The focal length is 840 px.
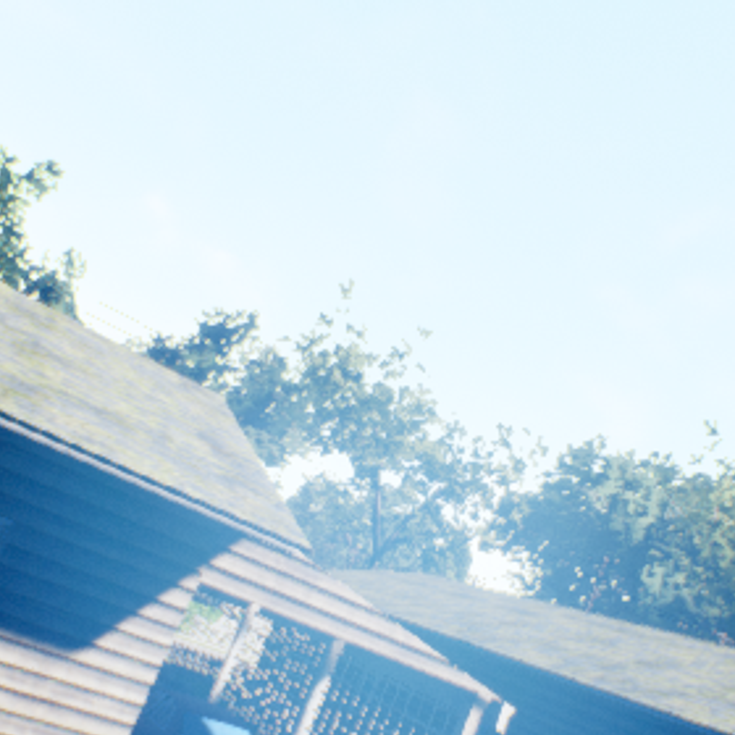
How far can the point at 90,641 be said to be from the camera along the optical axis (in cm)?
925

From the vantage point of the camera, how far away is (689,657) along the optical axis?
16755mm

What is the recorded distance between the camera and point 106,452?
8.40 metres

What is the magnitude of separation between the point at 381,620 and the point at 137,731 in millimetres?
6222

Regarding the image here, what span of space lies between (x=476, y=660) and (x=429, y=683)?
5.34m

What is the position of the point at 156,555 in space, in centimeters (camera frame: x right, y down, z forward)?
(-241, 223, 966)

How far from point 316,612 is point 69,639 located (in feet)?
9.57

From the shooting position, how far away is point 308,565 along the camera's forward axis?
1046cm

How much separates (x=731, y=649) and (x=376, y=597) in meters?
9.32

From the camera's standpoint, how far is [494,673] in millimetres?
17466

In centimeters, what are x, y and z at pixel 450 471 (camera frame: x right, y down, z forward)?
(576, 744, 5653)

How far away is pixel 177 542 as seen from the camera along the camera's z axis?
9.78 m

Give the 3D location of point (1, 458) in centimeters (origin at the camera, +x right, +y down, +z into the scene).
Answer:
(-382, 103, 908)

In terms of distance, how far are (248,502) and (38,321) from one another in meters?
5.22

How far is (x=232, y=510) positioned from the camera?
8853mm

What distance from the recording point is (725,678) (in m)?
14.7

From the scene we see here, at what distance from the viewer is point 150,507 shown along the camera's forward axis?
9.70 m
